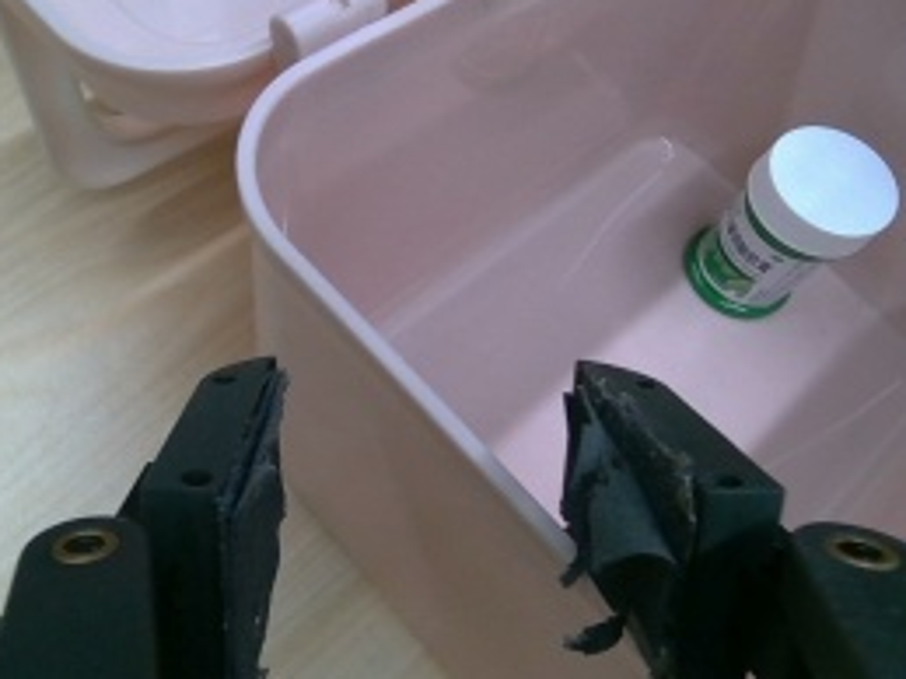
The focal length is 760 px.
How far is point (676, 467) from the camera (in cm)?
7.7
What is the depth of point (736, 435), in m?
0.25
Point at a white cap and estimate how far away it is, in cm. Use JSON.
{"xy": [823, 190], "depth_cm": 22.2}
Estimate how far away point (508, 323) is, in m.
0.26
